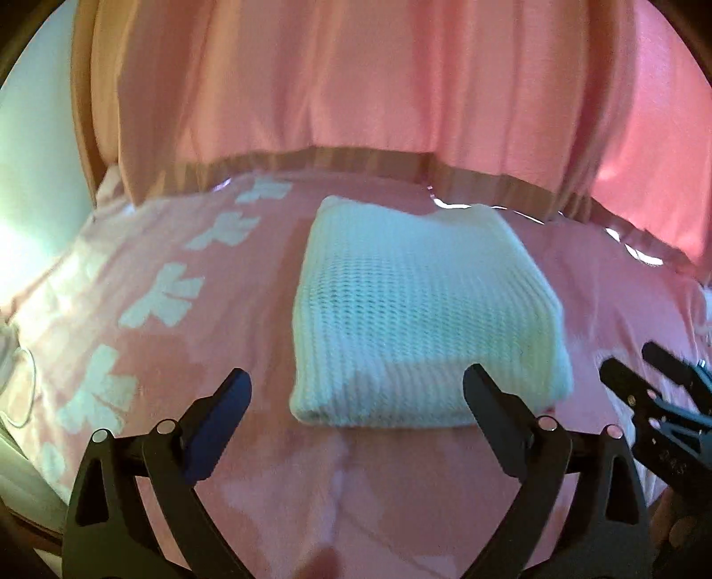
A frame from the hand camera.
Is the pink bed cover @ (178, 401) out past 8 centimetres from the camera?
yes
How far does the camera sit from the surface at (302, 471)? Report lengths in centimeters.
15.2 centimetres.
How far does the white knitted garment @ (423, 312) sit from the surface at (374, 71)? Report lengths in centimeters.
The distance is about 43.5 centimetres.
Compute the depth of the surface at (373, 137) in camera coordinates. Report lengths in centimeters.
45.0 centimetres or so.
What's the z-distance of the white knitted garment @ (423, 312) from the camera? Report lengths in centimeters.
It's roughly 17.5 centimetres from the lens.
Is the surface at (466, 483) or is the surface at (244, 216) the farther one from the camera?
The surface at (244, 216) sits farther back.
